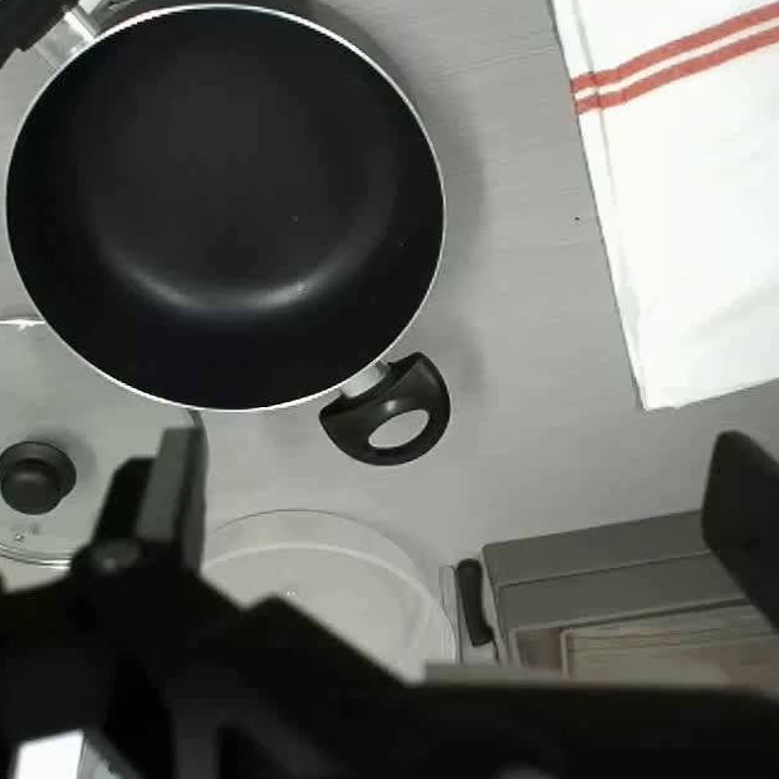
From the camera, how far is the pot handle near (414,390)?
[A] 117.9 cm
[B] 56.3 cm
B
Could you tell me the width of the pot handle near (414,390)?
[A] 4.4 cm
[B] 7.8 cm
B
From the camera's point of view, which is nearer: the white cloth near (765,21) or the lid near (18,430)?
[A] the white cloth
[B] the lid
A
